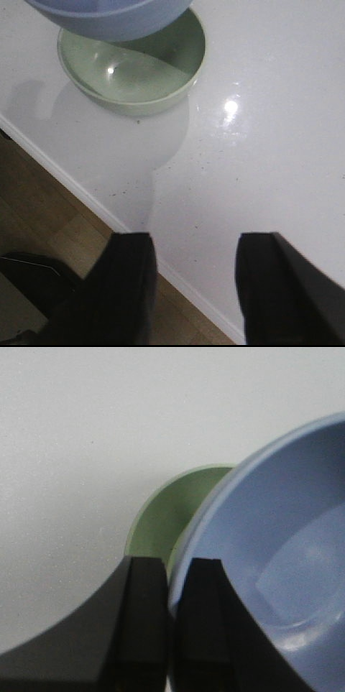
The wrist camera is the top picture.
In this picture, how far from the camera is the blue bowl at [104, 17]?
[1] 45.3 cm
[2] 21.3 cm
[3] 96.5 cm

[2]

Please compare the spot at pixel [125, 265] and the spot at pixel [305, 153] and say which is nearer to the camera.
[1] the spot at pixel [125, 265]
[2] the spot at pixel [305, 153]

[1]

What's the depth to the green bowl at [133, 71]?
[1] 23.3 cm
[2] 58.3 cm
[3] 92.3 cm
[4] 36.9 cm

[4]

